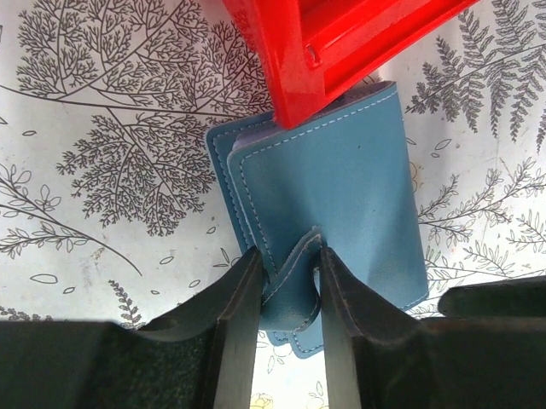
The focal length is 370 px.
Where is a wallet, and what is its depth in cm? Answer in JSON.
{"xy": [314, 179], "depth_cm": 13.1}
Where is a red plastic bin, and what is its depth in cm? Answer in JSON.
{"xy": [323, 42], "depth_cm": 9.5}
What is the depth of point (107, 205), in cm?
13.5
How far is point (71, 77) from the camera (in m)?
0.12
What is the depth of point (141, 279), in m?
0.15
